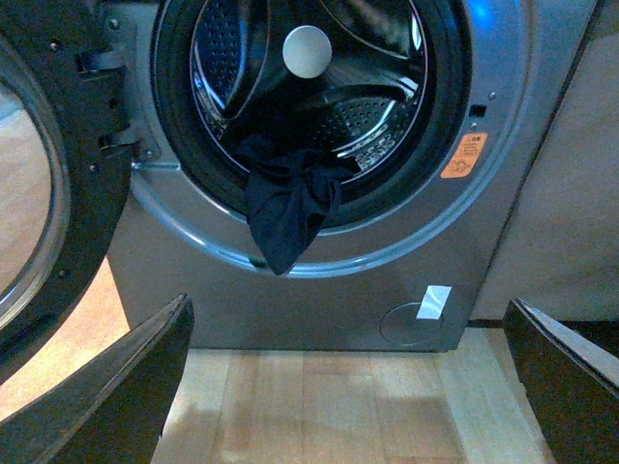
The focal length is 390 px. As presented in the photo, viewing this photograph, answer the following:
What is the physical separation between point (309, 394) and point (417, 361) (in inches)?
8.63

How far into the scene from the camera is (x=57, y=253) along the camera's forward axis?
0.399 meters

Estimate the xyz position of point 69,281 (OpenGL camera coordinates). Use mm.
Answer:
(-264, -49, -420)

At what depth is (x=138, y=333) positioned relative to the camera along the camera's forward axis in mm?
81

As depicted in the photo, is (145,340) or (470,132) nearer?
(145,340)

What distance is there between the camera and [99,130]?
1.357 ft

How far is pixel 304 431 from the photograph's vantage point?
620 mm

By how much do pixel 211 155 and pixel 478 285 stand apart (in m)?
0.472

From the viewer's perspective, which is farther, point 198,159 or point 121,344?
point 198,159

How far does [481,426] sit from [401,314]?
0.220m

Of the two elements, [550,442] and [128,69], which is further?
[128,69]

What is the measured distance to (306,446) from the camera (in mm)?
600

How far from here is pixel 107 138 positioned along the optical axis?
1.472 ft

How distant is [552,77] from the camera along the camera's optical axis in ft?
1.469

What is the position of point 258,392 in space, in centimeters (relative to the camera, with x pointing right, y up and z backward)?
(-8.9, -27.2, -67.4)

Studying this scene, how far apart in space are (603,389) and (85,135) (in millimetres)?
451

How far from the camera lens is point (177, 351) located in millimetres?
90

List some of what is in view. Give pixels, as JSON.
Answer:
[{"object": "clothes", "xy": [285, 207]}]
